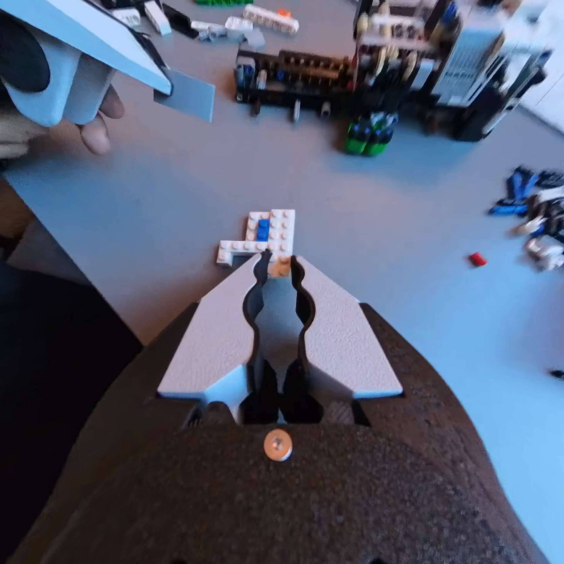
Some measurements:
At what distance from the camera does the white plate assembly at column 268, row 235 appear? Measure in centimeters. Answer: Approx. 16 cm.
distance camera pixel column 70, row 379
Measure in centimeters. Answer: Approx. 17 cm.
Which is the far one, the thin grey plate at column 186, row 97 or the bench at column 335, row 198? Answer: The bench.
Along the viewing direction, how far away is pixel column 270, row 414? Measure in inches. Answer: Approx. 5 in.
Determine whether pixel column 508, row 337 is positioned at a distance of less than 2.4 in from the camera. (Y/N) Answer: N.
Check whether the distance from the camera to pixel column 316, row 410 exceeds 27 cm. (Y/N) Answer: N.
